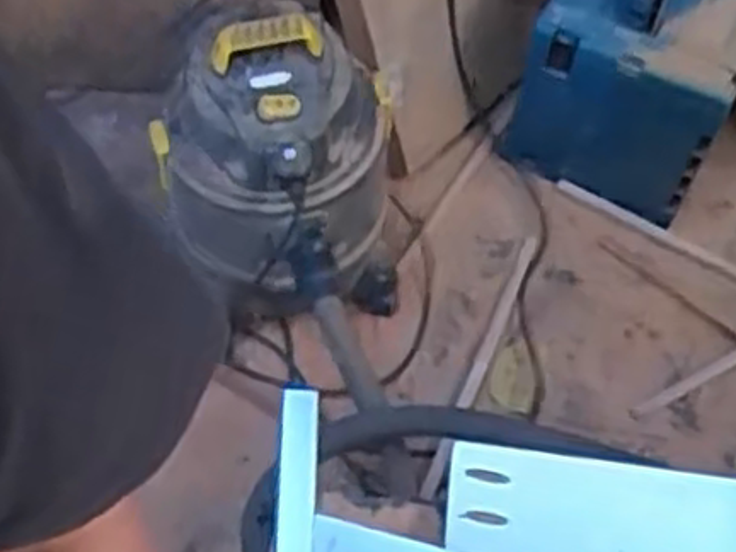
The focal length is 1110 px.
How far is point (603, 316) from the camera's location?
1792 mm

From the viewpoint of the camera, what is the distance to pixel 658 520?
97.1cm

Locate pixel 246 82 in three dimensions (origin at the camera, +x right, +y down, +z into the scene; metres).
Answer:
(-0.154, -0.245, 1.399)

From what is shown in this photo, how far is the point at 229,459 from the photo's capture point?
5.342 feet

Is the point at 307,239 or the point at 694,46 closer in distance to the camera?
the point at 307,239

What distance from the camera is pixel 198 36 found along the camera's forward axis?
154.0 centimetres

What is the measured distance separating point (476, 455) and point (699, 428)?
0.830 m

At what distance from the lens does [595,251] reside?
6.111 ft

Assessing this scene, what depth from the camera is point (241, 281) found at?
1.640 metres

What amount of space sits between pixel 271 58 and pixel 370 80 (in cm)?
20.2

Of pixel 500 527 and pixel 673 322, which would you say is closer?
pixel 500 527

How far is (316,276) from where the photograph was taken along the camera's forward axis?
1.448 m

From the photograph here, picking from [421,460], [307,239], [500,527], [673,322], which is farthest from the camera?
[673,322]

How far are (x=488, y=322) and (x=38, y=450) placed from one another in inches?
58.01

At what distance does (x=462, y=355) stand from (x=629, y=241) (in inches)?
13.94

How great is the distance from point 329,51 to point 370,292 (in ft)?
1.533

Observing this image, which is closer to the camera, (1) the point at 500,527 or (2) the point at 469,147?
(1) the point at 500,527

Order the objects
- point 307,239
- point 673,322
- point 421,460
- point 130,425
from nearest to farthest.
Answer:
point 130,425 < point 307,239 < point 421,460 < point 673,322

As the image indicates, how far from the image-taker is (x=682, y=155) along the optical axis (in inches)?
68.51

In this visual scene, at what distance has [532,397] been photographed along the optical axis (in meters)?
1.734

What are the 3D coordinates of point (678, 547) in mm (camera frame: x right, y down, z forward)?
(266, 233, 964)

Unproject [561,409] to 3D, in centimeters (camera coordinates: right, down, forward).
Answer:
(29.5, 20.5, 171.5)

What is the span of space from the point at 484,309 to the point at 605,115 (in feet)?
1.178
